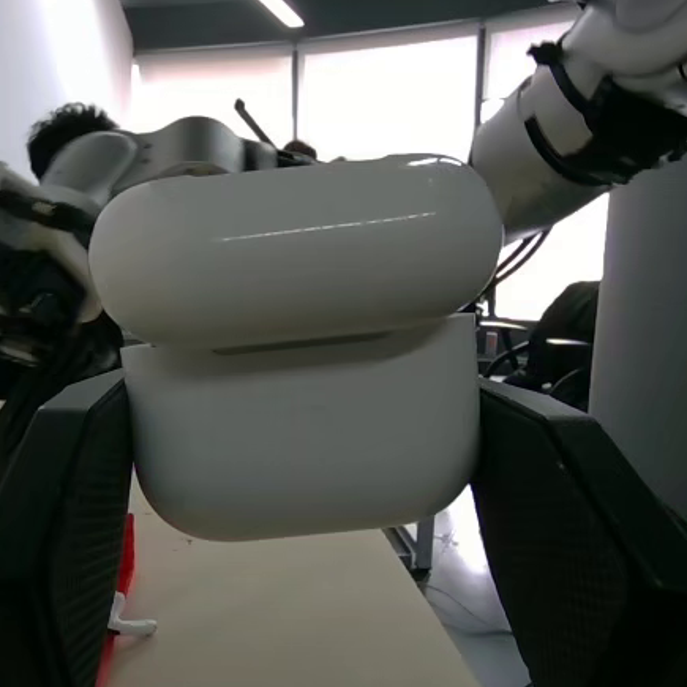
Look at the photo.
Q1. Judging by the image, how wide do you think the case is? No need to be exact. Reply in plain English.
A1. The breadth of the case is about 3 centimetres.

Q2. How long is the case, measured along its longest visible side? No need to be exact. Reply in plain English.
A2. In real life, the case is about 5 centimetres long.

